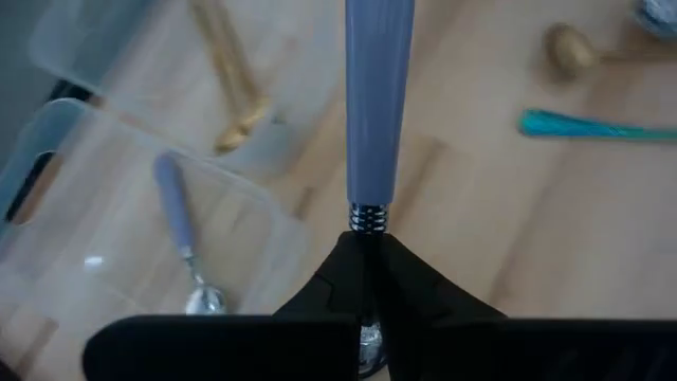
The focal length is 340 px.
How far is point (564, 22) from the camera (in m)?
0.246
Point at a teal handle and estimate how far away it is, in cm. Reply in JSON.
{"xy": [544, 123], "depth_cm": 23.3}
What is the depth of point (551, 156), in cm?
23.1
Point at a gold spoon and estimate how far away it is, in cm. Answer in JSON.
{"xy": [574, 56], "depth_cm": 22.6}
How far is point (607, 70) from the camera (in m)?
0.234
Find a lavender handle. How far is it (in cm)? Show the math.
Position in the image: (379, 19)
Edges: (347, 102), (403, 102)
Size in the image = 403 - 347 = 56 px
True size ≈ 1.4 cm
Depth = focal length · true size / size in the image = 340 · 1.4 / 56 = 8.5 cm
